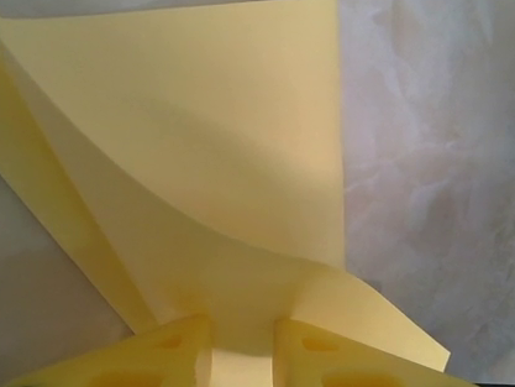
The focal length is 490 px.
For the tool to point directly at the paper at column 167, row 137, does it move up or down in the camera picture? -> Up.
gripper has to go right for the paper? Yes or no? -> No.
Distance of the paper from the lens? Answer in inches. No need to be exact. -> ~4in.
